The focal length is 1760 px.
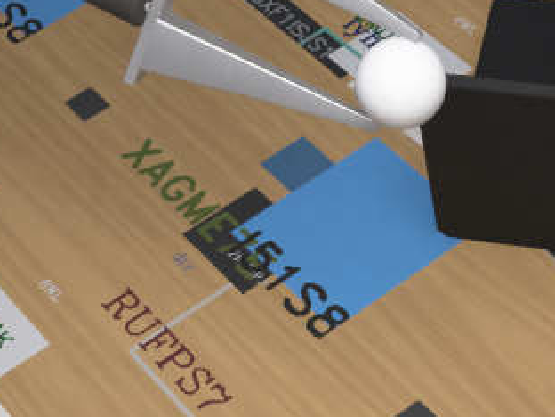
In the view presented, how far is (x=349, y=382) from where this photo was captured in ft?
3.392

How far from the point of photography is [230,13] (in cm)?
124.7

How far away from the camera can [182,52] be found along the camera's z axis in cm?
83.8

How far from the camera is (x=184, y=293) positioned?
1088mm

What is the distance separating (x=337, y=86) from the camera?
1192 mm

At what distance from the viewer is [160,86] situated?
1206mm
